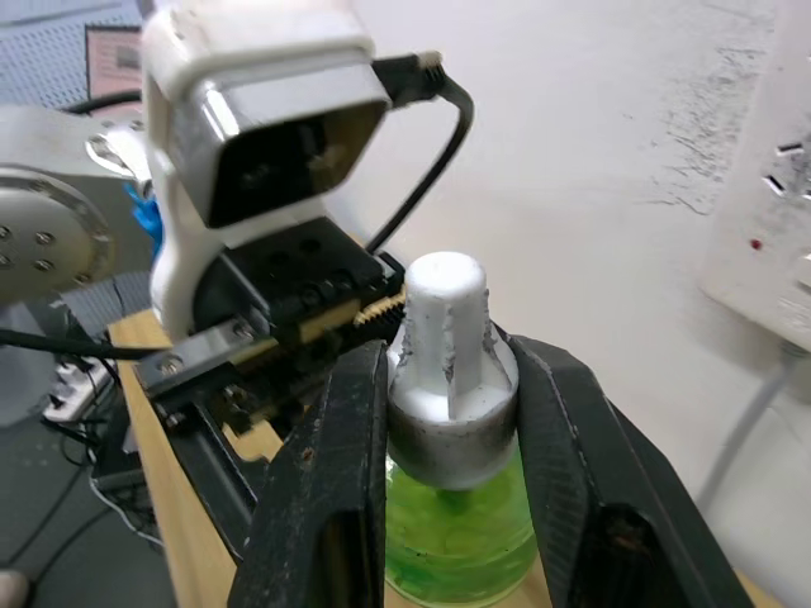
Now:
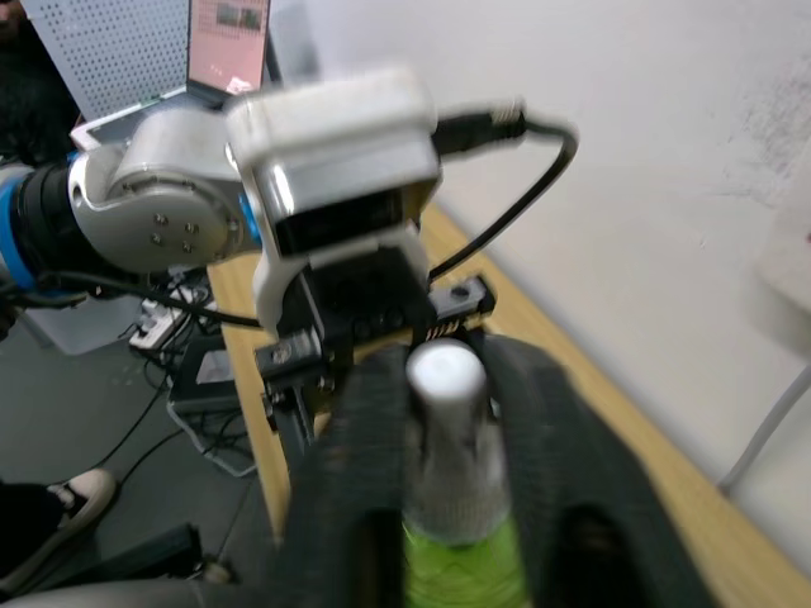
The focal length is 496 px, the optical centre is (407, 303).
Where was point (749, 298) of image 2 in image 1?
[694, 314]
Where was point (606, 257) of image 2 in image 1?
[539, 282]
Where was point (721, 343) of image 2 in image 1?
[670, 366]
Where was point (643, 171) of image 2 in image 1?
[566, 187]
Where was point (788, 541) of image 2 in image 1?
[766, 576]
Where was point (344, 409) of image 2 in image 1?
on the gripper
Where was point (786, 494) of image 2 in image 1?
[757, 524]
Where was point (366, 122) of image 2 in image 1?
moved
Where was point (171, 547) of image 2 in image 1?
out of view
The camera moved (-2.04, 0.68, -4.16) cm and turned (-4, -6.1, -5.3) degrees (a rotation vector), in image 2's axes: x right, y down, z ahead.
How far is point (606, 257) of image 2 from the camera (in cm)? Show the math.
Same point in image 1: (539, 282)
Lens distortion: small
Without the rotation = (539, 282) rotated by (4, 6.1, 5.3) degrees = (601, 261)
Shift in x = 601 - 606 = -5 px, too small to triangulate
Depth: about 39.4 cm
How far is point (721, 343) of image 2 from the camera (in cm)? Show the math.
Same point in image 1: (670, 366)
Lens distortion: small
Without the rotation = (670, 366) rotated by (4, 6.1, 5.3) degrees = (733, 362)
Shift in y = 362 - 343 = 19 px
Pixels from centre = 362 - 303 = 59 px
Depth = (focal length * move down - pixels from centre * move ahead) / shift = (496 * 0.68 - 59 * (-4.16)) / 19 = (337.28 - (-245.44)) / 19 = 582.72 / 19 = 30.7 cm
